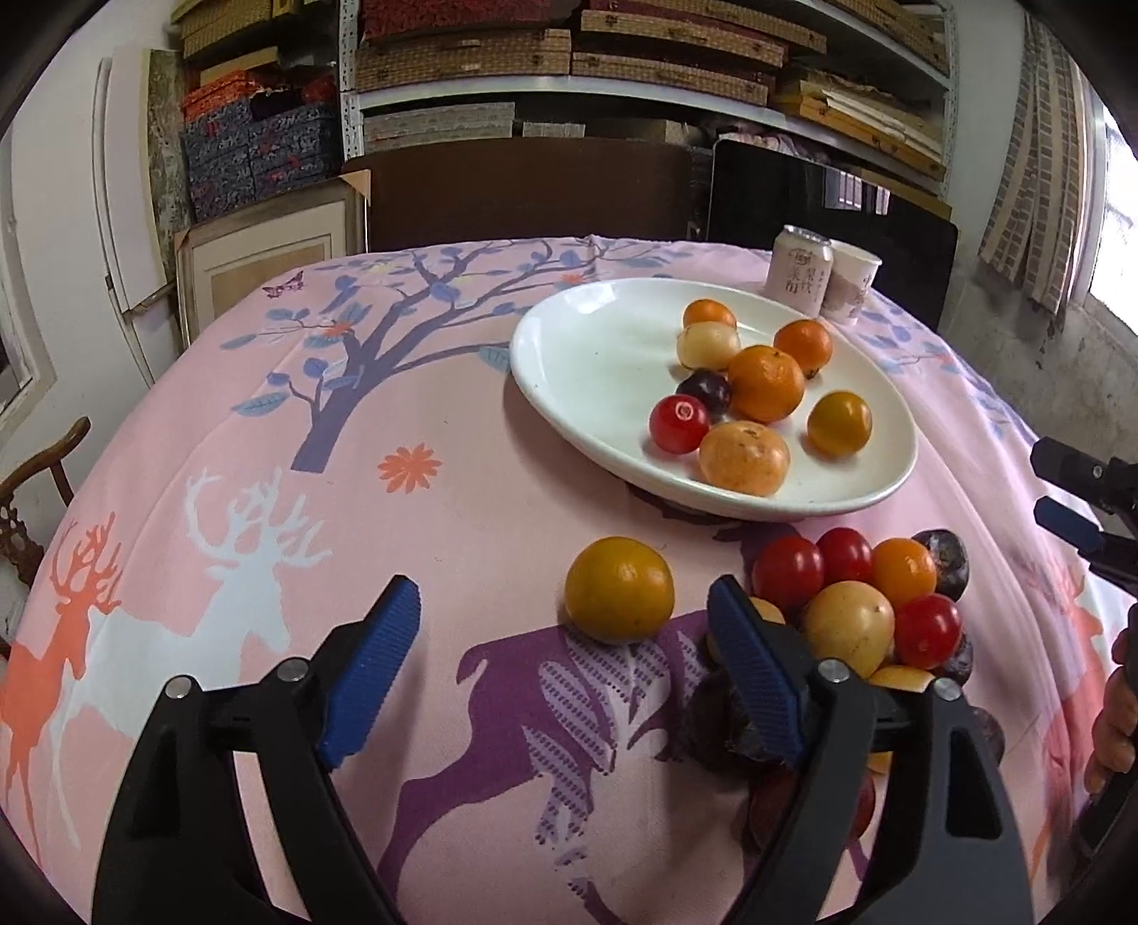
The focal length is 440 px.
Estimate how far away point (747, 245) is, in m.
0.96
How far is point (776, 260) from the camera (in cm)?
37.0
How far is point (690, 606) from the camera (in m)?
0.16
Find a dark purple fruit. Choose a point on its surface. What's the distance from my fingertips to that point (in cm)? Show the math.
Where the fingertips would meet: pixel (561, 583), depth ≈ 13.1 cm
Dark purple fruit: pixel (709, 386), depth ≈ 22.2 cm
Forward = object depth - fingertip depth = 22.2 - 13.1 = 9.1 cm
Right of the fingertips ≈ 7.9 cm
Down from the fingertips ≈ -7.9 cm
Distance = sqrt(forward^2 + right^2 + down^2) = sqrt(9.1^2 + 7.9^2 + (-7.9)^2) = 14.4 cm
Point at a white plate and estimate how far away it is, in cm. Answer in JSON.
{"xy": [594, 351], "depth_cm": 28.7}
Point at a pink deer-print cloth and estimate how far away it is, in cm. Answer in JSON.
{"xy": [346, 432], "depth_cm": 23.1}
